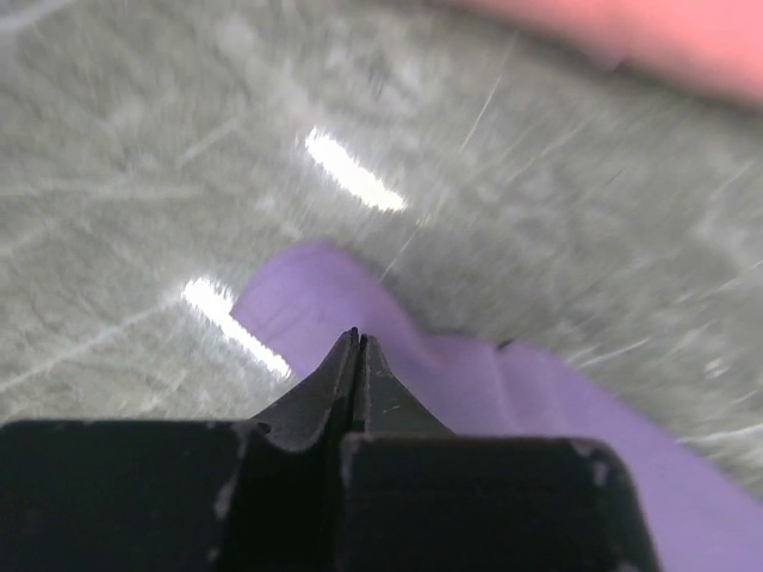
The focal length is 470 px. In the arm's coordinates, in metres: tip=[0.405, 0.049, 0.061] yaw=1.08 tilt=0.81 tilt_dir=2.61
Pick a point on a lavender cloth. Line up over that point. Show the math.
Lavender cloth: pixel (311, 292)
Where the gripper would land: (361, 327)
Gap right in the picture ≈ -0.020 m
Gap up in the picture ≈ 0.013 m
Picture right, in the arm's axes = (cos(yaw), sin(yaw)) = (cos(1.08), sin(1.08)) = (0.471, 0.882)
Picture up, in the arm's axes = (-sin(yaw), cos(yaw)) = (-0.882, 0.471)
Move = gap right × picture right + gap up × picture up = -0.020 × (0.471, 0.882) + 0.013 × (-0.882, 0.471) = (-0.021, -0.012) m
Target = tip + move = (0.405, 0.049) + (-0.021, -0.012) = (0.384, 0.037) m
Distance to move = √((-0.021)² + (-0.012)²) = 0.024 m
Already lined up (within 0.02 m)? 0.024 ≥ 0.02, so no
